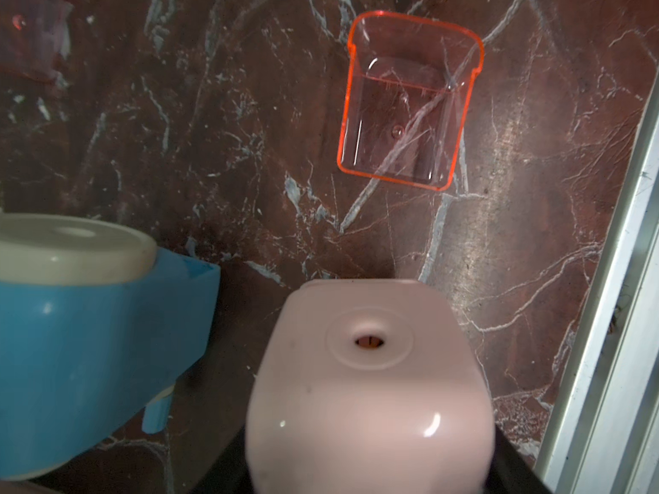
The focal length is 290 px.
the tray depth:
15 cm.
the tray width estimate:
6 cm.
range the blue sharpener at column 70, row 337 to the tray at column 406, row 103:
16 cm.
